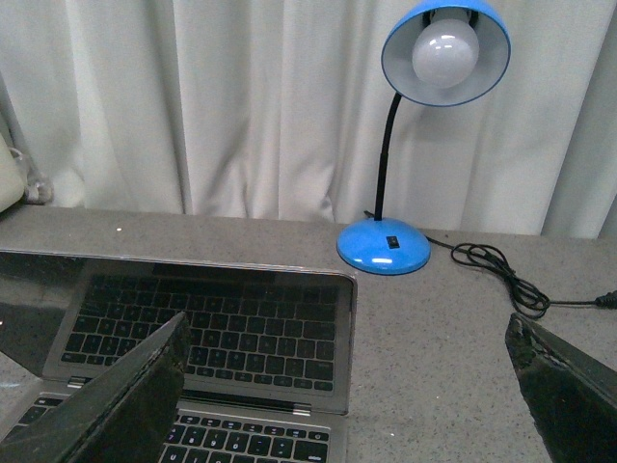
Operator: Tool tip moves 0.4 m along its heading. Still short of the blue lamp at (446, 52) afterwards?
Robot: no
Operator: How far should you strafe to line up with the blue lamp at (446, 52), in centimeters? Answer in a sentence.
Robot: The horizontal offset in the image from the tool tip to the blue lamp at (446, 52) is 11.9 cm to the right.
